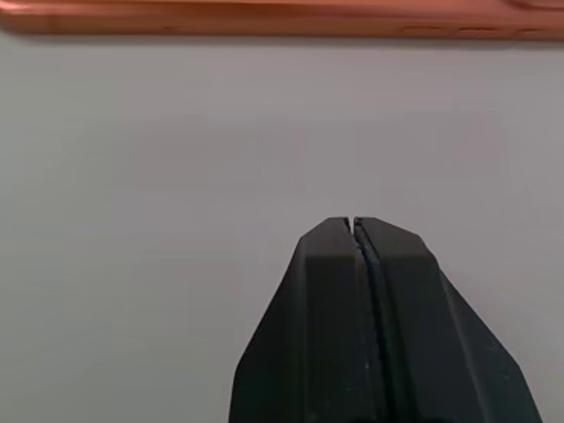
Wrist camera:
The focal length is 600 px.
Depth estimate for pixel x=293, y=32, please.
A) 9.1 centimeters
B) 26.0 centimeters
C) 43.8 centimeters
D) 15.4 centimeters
D
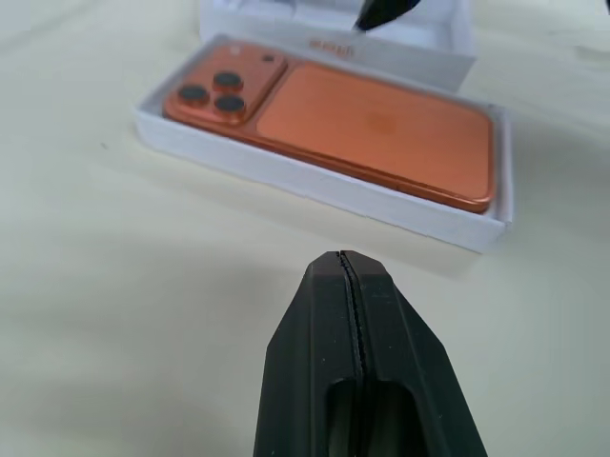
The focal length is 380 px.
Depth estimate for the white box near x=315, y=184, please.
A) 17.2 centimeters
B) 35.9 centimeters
A
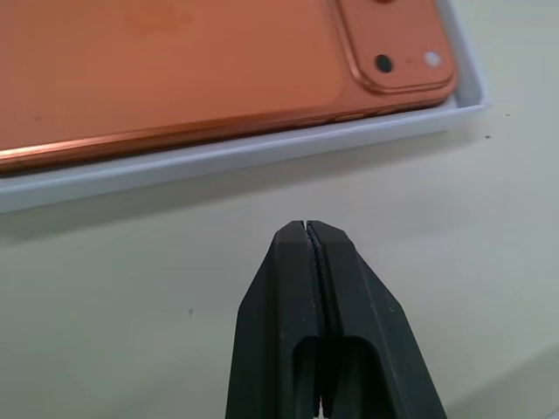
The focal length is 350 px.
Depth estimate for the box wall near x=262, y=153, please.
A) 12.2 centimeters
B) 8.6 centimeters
A
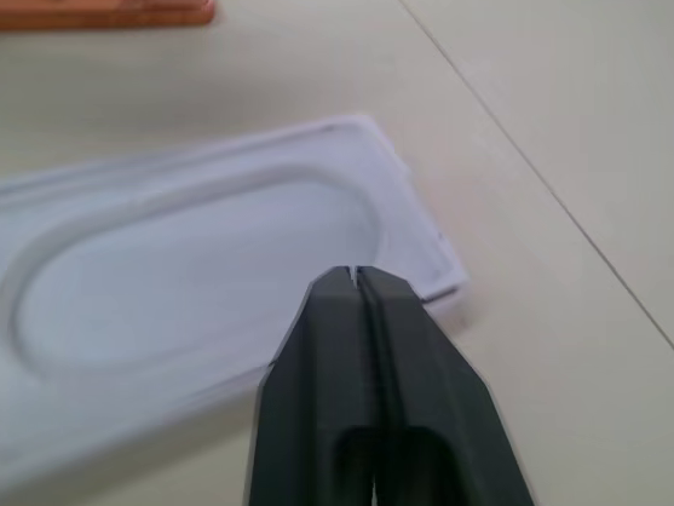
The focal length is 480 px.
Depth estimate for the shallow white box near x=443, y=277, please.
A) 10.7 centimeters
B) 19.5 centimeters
B
